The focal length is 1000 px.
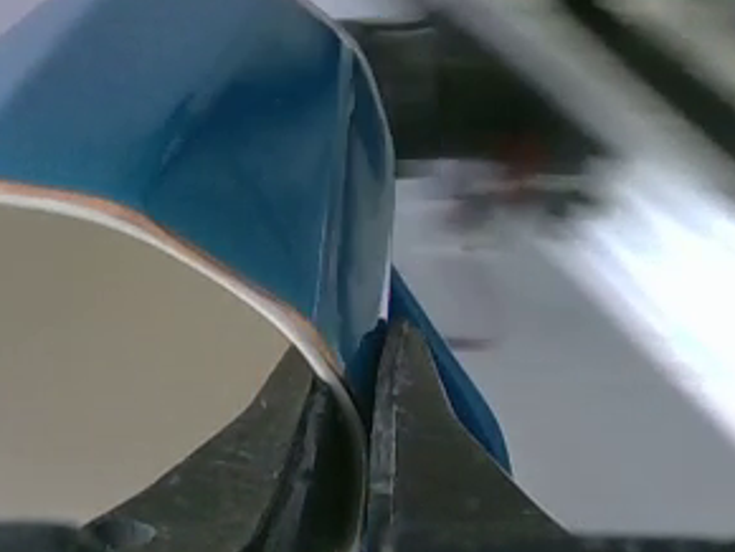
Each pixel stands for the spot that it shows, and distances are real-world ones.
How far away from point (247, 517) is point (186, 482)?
1.1 centimetres

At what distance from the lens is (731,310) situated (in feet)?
1.561

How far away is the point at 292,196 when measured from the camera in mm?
126

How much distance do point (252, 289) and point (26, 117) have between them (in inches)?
1.35

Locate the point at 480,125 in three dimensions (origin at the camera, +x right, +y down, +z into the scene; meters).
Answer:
(0.066, -0.088, 0.574)

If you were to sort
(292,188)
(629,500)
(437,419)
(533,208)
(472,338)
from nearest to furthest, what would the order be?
1. (437,419)
2. (292,188)
3. (629,500)
4. (533,208)
5. (472,338)

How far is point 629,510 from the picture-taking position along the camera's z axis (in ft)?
1.824

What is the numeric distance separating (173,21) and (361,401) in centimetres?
6.8

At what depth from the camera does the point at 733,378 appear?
479 millimetres

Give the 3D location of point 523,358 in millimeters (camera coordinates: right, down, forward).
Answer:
(99, 51, 632)

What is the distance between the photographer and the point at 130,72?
5.11 inches

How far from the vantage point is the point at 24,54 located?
13.6 cm

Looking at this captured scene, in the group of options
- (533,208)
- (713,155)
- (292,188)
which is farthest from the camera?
(533,208)

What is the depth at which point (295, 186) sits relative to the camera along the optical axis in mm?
128

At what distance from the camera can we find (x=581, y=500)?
0.593 meters

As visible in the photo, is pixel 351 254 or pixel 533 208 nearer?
pixel 351 254

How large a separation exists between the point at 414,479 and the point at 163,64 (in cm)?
7.4

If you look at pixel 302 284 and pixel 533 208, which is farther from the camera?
pixel 533 208

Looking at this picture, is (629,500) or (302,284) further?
(629,500)

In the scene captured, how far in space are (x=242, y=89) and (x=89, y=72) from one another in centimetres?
2.0

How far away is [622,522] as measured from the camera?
563 millimetres

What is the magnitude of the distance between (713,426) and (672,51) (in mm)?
189

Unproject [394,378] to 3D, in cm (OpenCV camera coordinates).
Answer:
(0.3, 1.1, 11.4)
